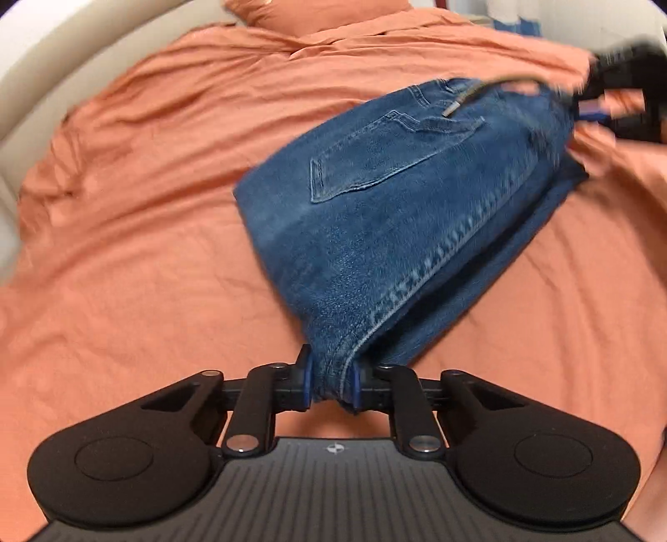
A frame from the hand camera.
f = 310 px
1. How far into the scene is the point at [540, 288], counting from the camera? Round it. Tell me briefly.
Depth: 0.18m.
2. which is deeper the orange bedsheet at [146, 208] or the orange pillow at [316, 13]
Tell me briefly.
Probably the orange pillow.
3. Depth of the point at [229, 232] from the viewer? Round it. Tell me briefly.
I'd estimate 0.30m.
